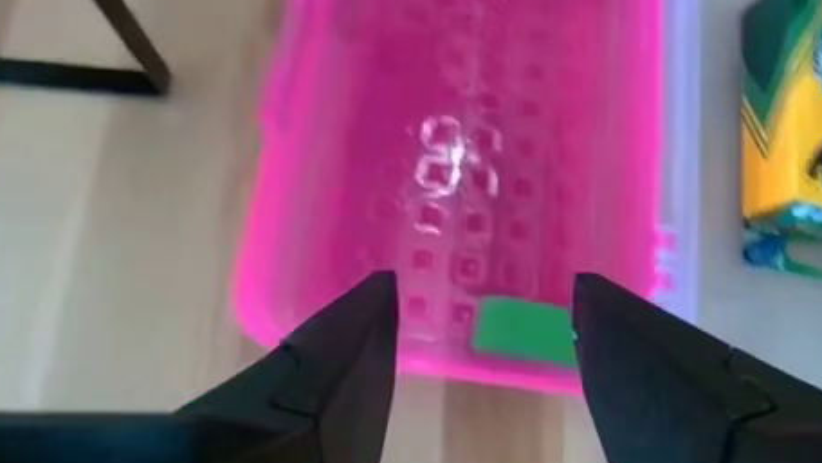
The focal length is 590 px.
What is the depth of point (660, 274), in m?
0.192
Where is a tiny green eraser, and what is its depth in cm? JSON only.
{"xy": [520, 328], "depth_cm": 20.2}
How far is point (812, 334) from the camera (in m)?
0.227
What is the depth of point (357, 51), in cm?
23.6
